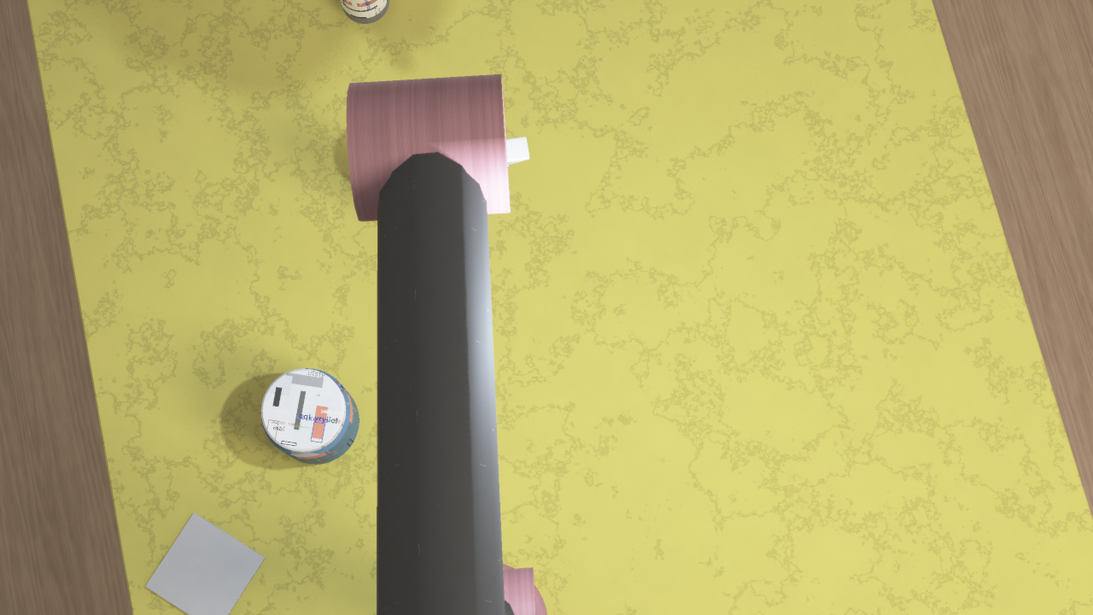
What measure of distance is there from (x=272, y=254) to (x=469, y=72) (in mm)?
283

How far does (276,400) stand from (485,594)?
0.649 m

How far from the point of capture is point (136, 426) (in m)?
1.472

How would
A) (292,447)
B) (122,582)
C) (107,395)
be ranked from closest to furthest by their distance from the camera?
(292,447), (107,395), (122,582)

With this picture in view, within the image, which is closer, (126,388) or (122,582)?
(126,388)

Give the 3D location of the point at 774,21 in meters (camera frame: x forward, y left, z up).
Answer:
(1.563, -0.245, 0.306)

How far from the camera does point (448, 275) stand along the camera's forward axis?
866mm

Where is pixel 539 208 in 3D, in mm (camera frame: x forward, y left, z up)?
(1520, 8, 103)

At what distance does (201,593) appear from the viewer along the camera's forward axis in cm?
143.4

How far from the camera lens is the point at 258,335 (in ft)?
4.894

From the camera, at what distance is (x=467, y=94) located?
920mm

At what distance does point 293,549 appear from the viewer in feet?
4.747

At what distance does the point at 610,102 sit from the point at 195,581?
0.647m

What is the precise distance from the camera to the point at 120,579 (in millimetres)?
2124

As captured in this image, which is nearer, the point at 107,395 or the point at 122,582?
the point at 107,395

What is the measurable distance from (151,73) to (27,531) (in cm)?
89.1

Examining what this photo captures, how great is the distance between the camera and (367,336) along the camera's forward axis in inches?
58.72
